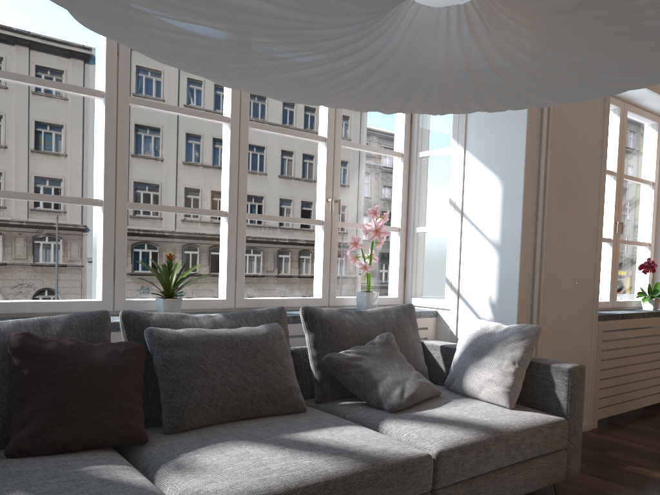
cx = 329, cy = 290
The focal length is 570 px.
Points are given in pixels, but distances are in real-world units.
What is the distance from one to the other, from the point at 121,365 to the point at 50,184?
182ft

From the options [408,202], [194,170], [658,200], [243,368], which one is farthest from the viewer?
[194,170]

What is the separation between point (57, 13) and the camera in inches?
958

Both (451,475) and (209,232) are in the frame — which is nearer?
(451,475)

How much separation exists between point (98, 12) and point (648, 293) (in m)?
4.96

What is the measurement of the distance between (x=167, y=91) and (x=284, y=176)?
1259 centimetres

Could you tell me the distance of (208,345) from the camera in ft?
7.80

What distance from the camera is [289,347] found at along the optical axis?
2.81 m

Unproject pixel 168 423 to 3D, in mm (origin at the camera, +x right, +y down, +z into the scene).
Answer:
(-615, 508, 2170)

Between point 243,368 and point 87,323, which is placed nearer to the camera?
point 87,323

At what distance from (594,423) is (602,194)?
1.61 metres

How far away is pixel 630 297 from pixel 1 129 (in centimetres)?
5171

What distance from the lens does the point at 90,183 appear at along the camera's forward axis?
52.0 metres

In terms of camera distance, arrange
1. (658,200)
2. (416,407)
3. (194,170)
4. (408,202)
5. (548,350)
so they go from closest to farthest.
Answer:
(416,407) → (548,350) → (408,202) → (658,200) → (194,170)

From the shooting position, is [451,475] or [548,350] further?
[548,350]

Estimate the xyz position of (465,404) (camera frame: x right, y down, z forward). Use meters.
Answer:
(0.67, 0.56, 2.79)

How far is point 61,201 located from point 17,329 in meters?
0.85

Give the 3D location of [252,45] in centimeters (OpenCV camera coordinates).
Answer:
(-12, -39, 90)

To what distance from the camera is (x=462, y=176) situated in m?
3.74

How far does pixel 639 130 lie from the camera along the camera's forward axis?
162ft

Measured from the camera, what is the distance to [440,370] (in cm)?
338

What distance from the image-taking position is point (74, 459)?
186cm

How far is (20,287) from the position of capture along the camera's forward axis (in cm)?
5063
